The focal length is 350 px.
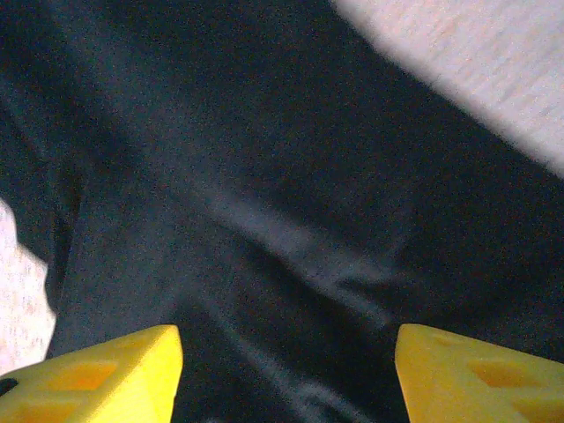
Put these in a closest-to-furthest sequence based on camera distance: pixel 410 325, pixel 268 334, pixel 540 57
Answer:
pixel 410 325 < pixel 540 57 < pixel 268 334

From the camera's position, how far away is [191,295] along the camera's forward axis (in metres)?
0.18

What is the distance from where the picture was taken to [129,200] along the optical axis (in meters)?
0.18

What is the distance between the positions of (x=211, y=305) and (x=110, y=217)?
0.07m

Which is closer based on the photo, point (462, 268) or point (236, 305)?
point (462, 268)

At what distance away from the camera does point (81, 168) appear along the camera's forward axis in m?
0.19

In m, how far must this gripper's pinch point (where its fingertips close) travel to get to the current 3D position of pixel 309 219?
0.07

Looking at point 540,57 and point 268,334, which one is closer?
point 540,57

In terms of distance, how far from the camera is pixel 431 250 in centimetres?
14.1

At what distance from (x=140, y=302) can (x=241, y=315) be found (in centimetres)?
6.1

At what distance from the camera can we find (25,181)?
20.3cm

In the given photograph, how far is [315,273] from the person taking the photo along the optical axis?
0.15 meters

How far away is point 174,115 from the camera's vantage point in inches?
6.51

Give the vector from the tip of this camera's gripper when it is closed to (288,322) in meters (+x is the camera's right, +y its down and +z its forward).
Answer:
(0.001, 0.015, 0.067)

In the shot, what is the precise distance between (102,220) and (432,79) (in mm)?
176

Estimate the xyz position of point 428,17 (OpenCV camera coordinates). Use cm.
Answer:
(5.8, -7.9, 13.6)

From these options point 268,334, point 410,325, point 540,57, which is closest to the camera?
point 410,325

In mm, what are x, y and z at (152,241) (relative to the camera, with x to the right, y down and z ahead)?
(-70, 14, 182)

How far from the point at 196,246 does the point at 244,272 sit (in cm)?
3.0

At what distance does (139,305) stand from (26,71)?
15.0 centimetres

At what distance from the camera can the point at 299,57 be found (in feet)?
0.50

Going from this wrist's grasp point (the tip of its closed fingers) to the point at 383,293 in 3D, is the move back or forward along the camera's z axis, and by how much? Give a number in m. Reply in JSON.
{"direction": "forward", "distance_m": 0.053}

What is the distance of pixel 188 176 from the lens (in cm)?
16.8

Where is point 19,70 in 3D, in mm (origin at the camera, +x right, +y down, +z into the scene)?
(-153, -84, 198)

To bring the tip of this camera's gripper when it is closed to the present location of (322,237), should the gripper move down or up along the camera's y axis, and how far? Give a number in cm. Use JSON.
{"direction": "up", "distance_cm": 2.5}

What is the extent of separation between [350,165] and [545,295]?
0.296 ft
